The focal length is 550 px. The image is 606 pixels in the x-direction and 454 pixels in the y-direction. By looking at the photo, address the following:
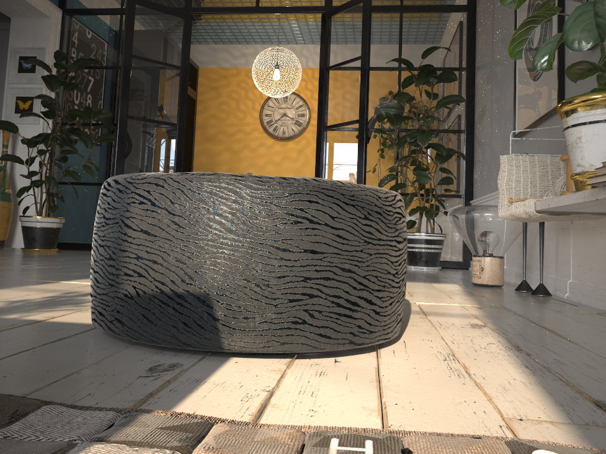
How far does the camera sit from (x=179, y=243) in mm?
989

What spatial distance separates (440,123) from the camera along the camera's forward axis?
16.0 ft

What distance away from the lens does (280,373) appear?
927mm

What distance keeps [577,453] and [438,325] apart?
0.98 meters

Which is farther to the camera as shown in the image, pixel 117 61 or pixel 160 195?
pixel 117 61

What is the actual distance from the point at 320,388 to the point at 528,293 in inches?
84.2

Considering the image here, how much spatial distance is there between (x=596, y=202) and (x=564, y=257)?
113 centimetres

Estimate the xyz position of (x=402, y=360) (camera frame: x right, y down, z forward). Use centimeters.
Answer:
(19, 25, 107)

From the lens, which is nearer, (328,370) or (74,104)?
(328,370)

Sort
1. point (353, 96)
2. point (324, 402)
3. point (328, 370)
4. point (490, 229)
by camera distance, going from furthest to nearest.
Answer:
point (353, 96), point (490, 229), point (328, 370), point (324, 402)

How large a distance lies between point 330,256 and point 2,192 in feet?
15.6

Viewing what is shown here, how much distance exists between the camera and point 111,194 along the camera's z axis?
1.10m

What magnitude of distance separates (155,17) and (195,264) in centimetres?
458

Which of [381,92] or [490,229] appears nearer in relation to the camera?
[490,229]

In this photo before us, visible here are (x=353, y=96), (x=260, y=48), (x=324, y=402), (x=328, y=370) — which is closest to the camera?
(x=324, y=402)

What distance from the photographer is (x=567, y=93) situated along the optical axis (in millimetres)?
2539

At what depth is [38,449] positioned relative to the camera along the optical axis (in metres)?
0.51

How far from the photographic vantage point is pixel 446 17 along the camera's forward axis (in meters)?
4.88

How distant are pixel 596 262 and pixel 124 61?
4.08 metres

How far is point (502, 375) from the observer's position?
39.1 inches

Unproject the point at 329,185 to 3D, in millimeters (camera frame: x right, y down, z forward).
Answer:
(49, -78, 1030)

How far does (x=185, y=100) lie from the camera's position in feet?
16.8

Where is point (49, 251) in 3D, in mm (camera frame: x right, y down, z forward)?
(-2087, 203, 4539)
